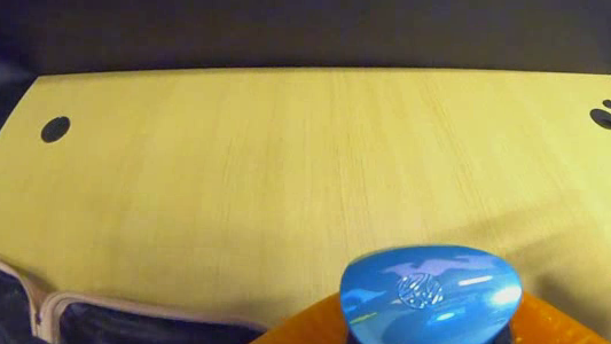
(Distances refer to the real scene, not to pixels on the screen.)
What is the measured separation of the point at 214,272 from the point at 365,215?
0.571 ft

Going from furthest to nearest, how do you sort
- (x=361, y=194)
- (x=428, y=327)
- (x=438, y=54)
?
(x=438, y=54), (x=361, y=194), (x=428, y=327)

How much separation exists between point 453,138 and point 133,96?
475 millimetres

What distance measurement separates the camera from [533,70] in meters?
0.529

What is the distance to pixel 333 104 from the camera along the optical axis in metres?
0.502

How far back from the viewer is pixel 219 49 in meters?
0.490

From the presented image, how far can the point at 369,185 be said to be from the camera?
16.41 inches

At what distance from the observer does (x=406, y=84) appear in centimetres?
53.0

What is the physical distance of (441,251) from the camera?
0.102 meters

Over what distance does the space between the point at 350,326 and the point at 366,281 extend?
16 mm

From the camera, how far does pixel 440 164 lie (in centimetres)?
43.2

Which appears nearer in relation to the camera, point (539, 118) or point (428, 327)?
point (428, 327)

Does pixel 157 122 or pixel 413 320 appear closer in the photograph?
pixel 413 320

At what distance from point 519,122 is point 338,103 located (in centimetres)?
26.9

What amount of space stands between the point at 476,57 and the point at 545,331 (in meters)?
0.526

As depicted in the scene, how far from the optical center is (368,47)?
1.600 feet

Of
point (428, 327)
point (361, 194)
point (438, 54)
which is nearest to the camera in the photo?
point (428, 327)

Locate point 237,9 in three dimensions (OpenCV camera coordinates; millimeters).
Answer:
(-99, -217, 420)

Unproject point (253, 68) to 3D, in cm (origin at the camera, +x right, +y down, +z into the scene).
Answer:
(-8.6, -17.3, 55.1)

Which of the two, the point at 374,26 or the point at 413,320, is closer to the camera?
the point at 413,320

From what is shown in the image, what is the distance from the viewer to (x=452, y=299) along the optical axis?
90 mm

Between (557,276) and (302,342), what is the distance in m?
0.349

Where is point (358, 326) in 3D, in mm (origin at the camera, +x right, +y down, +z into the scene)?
(11, 49, 95)
